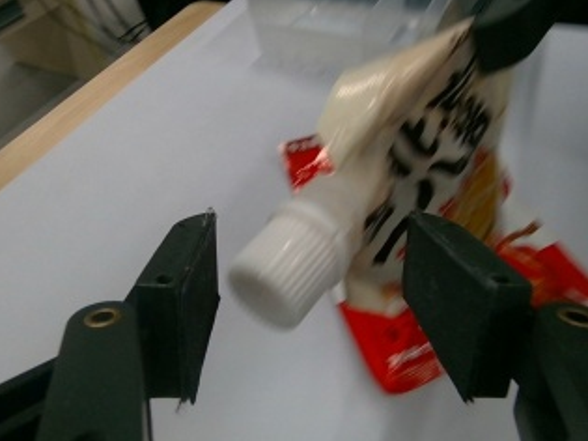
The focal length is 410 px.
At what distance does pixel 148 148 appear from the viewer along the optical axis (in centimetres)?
38.7

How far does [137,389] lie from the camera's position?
0.174ft

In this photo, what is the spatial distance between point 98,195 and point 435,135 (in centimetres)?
31.7

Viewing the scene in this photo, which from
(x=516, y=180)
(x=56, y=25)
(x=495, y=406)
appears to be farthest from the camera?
(x=56, y=25)

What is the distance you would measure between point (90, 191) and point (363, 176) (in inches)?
12.53

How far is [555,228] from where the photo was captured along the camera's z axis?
29.9 cm

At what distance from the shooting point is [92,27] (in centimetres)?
144.7

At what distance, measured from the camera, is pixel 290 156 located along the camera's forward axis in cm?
35.1

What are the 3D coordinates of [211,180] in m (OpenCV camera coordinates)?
(-0.073, -0.035, 0.354)

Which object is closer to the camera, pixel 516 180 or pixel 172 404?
pixel 172 404

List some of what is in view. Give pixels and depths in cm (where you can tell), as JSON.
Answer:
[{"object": "white screw cap", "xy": [290, 271]}, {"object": "pouch", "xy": [415, 137], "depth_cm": 11.5}]

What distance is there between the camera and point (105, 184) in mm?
360

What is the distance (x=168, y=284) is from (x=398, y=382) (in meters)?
0.185

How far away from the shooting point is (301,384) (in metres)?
0.242

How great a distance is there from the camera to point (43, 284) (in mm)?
295

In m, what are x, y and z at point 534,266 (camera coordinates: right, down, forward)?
(0.146, 0.028, 0.254)

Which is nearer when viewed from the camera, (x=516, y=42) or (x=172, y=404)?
(x=516, y=42)

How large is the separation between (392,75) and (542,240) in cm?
23.6
